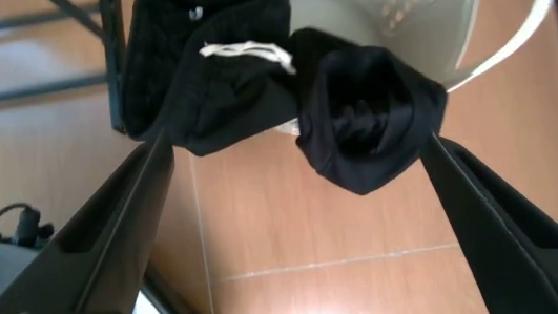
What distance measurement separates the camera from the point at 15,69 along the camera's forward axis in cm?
75.8

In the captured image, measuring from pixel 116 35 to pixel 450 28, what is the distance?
0.647 meters

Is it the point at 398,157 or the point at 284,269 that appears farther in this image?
the point at 284,269

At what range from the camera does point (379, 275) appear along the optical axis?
67.7cm

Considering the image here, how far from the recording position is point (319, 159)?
39.3cm

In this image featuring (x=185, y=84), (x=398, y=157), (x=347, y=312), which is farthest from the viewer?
(x=347, y=312)

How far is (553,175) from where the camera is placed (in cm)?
70.1

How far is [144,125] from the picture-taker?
1.202ft

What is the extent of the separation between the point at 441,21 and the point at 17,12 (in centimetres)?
89.7

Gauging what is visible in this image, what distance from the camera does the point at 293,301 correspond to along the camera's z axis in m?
0.675

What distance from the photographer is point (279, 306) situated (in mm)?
675

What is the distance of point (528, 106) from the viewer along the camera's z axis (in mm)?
736

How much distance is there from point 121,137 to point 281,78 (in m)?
0.495

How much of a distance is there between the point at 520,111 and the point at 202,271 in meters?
0.753

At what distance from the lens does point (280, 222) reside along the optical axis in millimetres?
699

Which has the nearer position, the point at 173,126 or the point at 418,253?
the point at 173,126

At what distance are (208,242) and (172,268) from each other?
0.091 m

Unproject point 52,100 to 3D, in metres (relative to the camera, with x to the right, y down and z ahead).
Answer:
(-0.508, -0.127, 0.748)

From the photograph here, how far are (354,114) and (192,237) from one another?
0.468m

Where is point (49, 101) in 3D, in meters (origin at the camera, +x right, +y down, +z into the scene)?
(-0.513, -0.124, 0.748)

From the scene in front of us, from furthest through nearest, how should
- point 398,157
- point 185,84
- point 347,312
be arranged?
point 347,312, point 398,157, point 185,84

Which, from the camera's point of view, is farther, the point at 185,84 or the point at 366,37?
the point at 366,37

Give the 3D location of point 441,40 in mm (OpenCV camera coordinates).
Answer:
(241, -173, 510)
